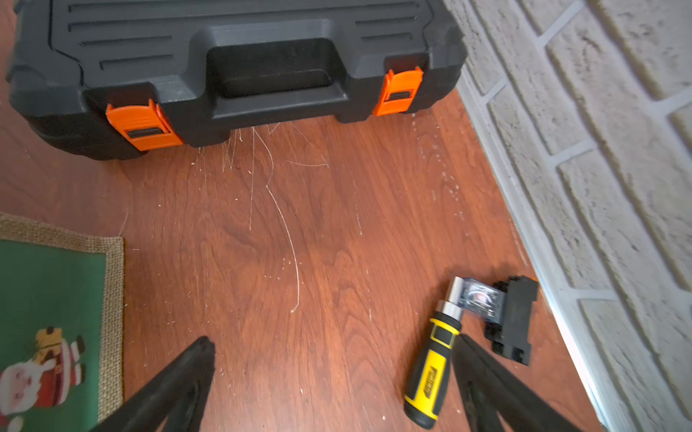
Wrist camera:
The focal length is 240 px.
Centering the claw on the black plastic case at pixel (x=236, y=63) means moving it 9 cm left and 10 cm up.
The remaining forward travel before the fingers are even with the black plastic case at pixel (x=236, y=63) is 17 cm.
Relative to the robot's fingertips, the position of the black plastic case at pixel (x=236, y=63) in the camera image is higher.
